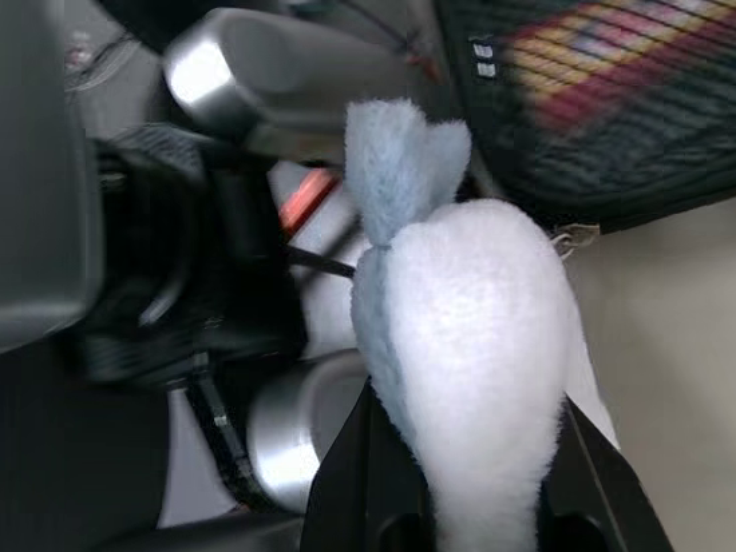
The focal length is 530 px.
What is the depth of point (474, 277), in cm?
6.3
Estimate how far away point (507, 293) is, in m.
0.063
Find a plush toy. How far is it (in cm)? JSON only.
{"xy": [469, 361], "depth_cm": 6.3}
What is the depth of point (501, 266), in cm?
6.4
